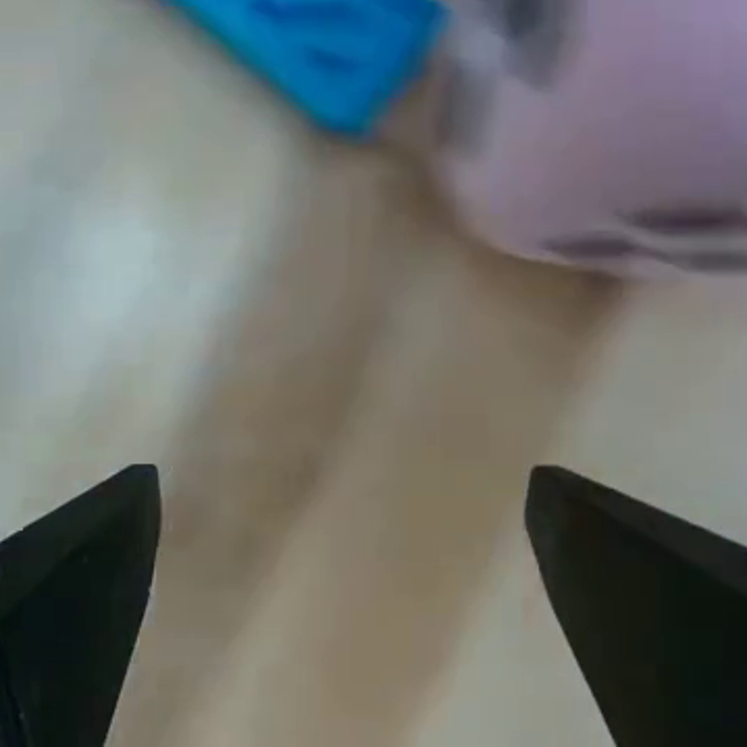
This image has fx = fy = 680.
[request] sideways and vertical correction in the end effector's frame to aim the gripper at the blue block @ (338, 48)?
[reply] Left: 0.001 m and up: 0.072 m.
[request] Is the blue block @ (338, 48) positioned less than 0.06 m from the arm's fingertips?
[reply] No.
